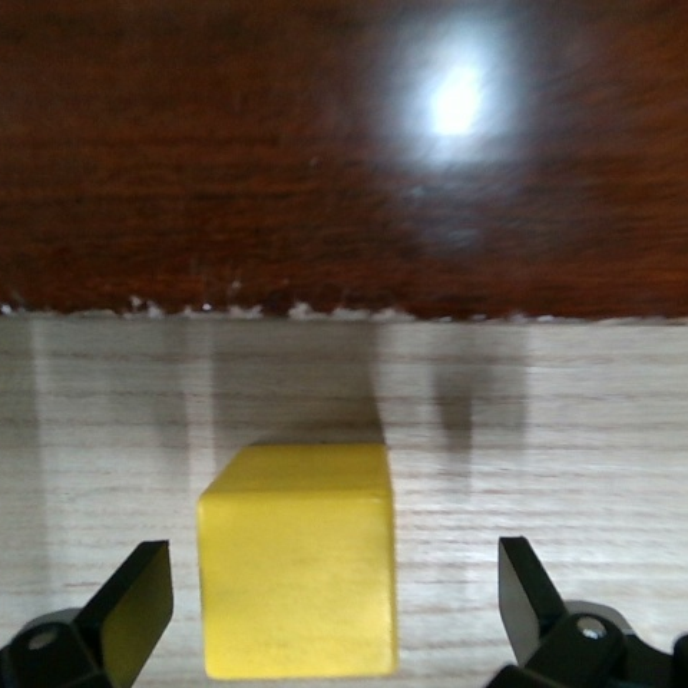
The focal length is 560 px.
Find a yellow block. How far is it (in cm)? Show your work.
Position in the image: (297, 516)
Endpoints: (200, 564), (393, 558)
Size in the image = sqrt((393 - 200)**2 + (564 - 558)**2) = 193 px
Physical size ~ 4.9 cm
Distance from the camera = focal length * physical size / size in the image = 560 * 4.9 / 193 = 14.2 cm
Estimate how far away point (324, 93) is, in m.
0.09
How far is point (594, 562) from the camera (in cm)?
18.9
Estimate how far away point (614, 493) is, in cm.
18.8
